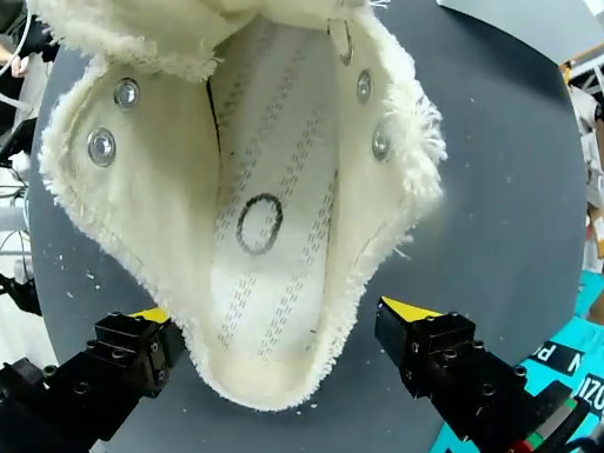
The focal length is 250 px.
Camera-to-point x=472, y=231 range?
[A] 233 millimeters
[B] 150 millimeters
[B] 150 millimeters
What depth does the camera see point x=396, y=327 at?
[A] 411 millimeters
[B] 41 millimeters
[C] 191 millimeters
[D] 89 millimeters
[D] 89 millimeters
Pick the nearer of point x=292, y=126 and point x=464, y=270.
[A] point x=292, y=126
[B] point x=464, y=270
[A] point x=292, y=126
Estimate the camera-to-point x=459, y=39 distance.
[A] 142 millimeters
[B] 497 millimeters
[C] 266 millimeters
[A] 142 millimeters
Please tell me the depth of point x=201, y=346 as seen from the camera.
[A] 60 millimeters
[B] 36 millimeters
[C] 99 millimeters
[C] 99 millimeters
